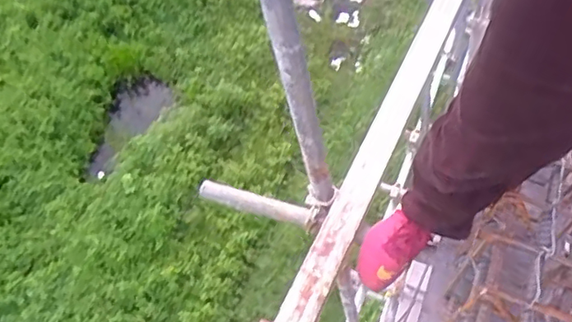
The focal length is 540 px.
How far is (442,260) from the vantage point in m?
1.136

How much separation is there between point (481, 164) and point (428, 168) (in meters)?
0.136

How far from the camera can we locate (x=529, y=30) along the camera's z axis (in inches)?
23.81

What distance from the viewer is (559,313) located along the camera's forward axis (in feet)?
2.366

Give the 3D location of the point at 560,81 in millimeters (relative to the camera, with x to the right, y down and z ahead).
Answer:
(302, -87, 572)

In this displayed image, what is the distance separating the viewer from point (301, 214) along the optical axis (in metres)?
1.355

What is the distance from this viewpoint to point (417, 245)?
1179 mm

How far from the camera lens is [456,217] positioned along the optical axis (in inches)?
36.04

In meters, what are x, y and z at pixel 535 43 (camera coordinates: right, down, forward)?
(0.285, -0.134, 0.598)

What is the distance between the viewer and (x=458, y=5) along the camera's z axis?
170.5 cm

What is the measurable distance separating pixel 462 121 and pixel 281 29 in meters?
0.327

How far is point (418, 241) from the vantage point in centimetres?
117.9

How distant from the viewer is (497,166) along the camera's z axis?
73.3cm

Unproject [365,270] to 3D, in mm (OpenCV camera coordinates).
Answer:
(190, 255, 1240)
